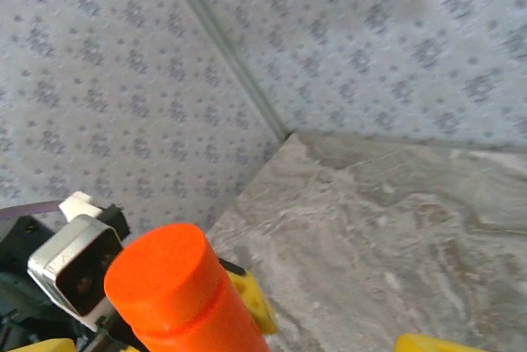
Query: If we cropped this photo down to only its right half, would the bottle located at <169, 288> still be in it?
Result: no
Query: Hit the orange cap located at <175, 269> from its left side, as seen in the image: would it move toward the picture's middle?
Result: yes
